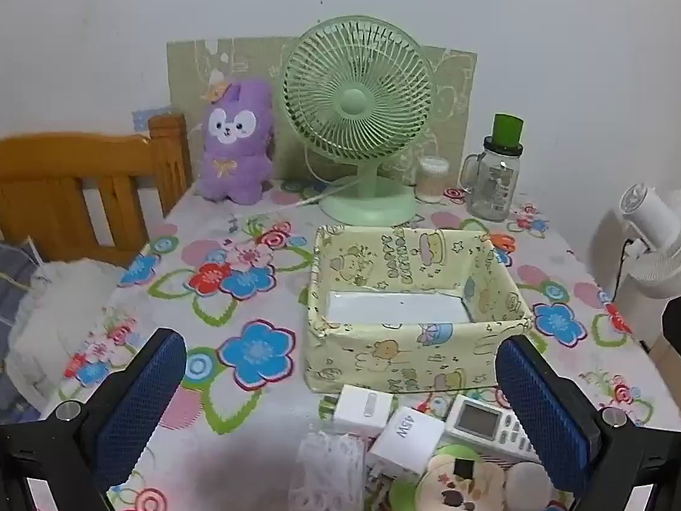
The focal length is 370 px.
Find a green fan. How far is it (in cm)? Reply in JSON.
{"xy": [356, 89], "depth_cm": 45.5}
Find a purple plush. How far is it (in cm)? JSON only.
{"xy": [235, 169], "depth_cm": 62.5}
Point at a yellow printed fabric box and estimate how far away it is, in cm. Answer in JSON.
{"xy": [437, 356], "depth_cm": 29.8}
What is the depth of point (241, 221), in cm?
60.5
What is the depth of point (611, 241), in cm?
84.7
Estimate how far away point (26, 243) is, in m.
0.747
